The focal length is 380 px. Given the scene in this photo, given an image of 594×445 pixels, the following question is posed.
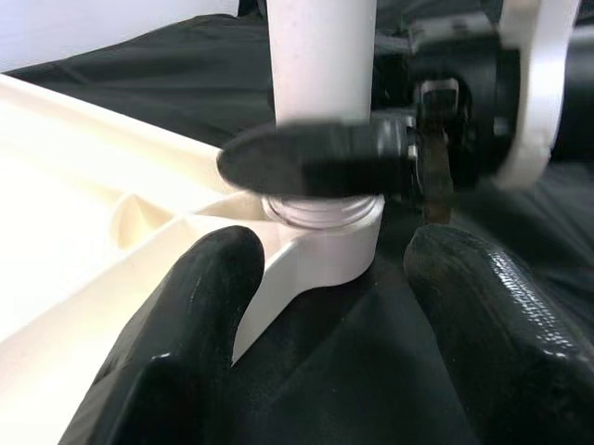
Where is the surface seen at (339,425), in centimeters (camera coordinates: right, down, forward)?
(1.2, 6.5, 11.9)

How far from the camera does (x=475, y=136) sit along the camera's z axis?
114 mm

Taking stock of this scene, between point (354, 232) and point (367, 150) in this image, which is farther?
point (354, 232)

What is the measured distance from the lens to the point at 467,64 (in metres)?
0.109

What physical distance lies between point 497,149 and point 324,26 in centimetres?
6.5

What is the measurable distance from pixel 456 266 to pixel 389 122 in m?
0.052

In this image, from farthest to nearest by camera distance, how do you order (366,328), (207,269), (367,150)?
(366,328) > (367,150) > (207,269)

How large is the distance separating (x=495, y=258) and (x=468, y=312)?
0.012 metres

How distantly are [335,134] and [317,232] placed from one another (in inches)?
1.97

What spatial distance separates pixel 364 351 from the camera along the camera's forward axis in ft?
0.460

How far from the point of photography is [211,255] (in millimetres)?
78

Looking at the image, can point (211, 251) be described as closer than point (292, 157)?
Yes

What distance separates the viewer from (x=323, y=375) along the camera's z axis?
0.133 metres

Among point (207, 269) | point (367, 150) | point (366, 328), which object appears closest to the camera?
point (207, 269)

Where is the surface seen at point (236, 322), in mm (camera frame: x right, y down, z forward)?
(-14, 22, 81)

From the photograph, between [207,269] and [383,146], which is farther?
[383,146]

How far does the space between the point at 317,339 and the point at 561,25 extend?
4.96 inches

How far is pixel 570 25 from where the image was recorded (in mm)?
98

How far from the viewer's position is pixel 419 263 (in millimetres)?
91

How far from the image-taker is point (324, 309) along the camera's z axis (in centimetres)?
15.9

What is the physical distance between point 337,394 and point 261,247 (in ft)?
0.203

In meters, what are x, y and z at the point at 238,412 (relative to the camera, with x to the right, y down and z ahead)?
(-0.021, 0.064, 0.125)

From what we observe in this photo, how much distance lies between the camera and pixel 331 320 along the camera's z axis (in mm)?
154
